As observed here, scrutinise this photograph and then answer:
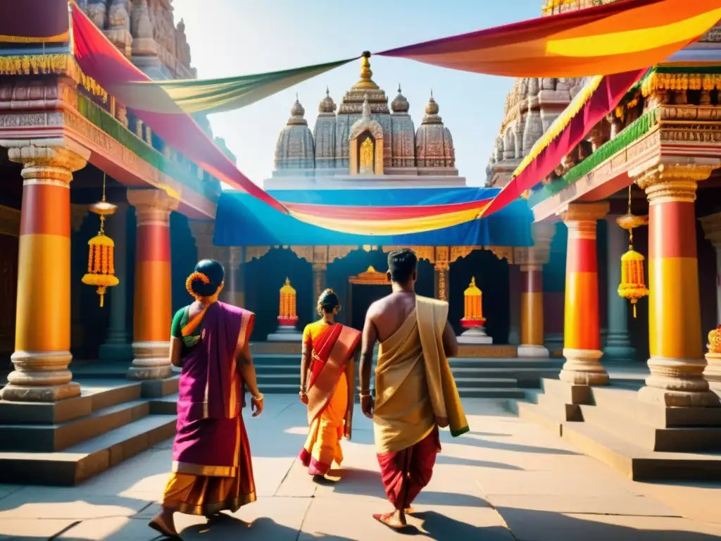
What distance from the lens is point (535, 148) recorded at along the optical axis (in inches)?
295

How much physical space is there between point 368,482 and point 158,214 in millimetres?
4663

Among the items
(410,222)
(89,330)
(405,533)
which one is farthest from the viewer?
(89,330)

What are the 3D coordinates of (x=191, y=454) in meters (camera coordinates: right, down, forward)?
(-0.95, 1.03, 3.43)

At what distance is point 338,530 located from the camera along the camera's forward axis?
349 cm

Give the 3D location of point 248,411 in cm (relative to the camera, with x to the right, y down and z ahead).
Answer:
(-149, 186, 809)

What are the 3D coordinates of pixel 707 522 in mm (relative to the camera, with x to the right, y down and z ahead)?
(2145, 1554, 3766)

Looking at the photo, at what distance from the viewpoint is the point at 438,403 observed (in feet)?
11.6

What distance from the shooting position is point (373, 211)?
346 inches

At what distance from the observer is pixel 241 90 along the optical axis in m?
4.67

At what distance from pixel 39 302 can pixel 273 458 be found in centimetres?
245

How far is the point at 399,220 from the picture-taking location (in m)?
8.82

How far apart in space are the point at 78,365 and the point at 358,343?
19.1 ft

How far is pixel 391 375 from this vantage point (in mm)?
3611

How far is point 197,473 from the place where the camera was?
341 cm

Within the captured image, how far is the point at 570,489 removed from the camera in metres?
4.52

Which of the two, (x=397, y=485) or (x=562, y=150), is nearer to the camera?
(x=397, y=485)

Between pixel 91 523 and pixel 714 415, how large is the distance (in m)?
4.91

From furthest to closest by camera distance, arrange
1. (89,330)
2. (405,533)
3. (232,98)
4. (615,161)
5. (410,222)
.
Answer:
(89,330)
(410,222)
(615,161)
(232,98)
(405,533)

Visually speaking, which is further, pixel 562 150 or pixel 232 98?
pixel 562 150

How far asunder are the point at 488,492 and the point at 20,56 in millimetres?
5163

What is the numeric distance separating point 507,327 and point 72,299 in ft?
28.1

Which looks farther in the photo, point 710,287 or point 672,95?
point 710,287
